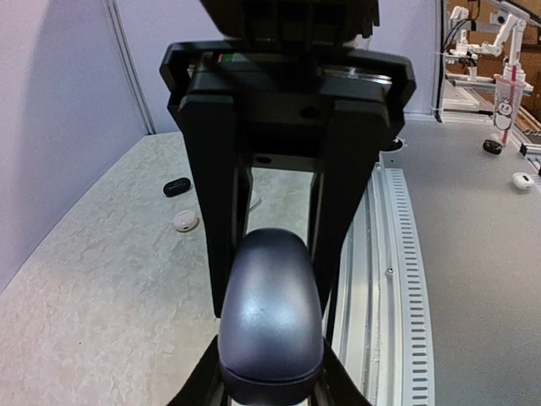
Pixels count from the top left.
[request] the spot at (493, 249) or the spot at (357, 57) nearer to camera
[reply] The spot at (357, 57).
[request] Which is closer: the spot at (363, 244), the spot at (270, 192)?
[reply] The spot at (363, 244).
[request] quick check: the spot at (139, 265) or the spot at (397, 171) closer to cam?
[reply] The spot at (139, 265).
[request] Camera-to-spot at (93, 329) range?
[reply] 37.3 cm.
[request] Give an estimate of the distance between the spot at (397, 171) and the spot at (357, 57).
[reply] 54.0 cm.
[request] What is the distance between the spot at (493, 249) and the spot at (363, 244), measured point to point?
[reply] 22.8 cm.
